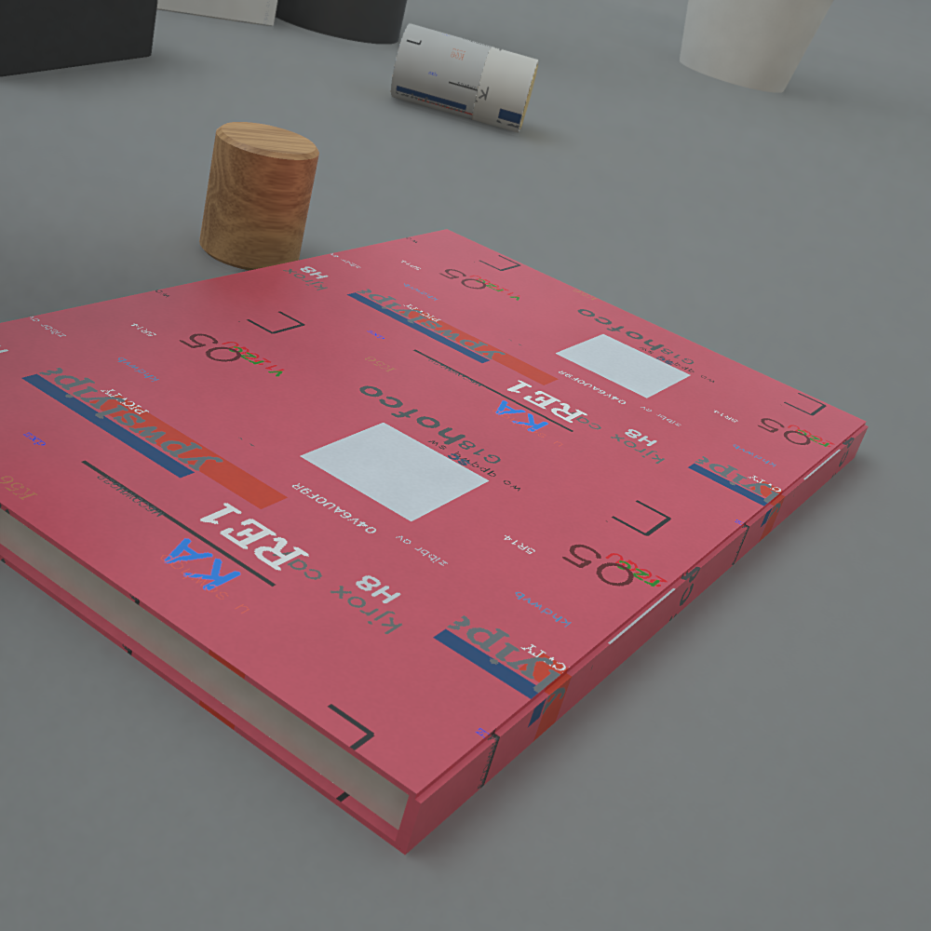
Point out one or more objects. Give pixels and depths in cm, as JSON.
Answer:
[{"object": "cylinder", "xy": [257, 195], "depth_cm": 32.7}, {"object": "book", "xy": [389, 500], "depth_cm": 22.7}]

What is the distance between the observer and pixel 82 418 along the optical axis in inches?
8.88

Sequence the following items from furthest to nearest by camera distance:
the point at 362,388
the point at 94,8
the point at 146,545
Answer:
the point at 94,8
the point at 362,388
the point at 146,545

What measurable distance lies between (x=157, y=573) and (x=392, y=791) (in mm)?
52

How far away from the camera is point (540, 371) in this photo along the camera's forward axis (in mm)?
299

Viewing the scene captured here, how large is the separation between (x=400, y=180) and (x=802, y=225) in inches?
7.75

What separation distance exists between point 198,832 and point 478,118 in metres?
0.451

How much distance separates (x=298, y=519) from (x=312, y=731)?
5.0 centimetres

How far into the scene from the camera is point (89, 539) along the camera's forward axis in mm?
194

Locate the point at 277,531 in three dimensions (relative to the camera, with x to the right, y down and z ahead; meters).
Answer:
(-0.032, 0.011, 0.209)

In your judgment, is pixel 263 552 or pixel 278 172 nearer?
pixel 263 552

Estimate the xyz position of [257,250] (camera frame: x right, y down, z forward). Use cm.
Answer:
(-5.6, -5.8, 33.4)

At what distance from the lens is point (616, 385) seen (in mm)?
302

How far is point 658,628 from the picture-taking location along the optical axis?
230 mm

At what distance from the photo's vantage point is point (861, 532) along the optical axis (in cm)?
28.9

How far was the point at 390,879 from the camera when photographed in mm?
163

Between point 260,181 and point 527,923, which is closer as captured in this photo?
point 527,923

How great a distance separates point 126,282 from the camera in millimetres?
311
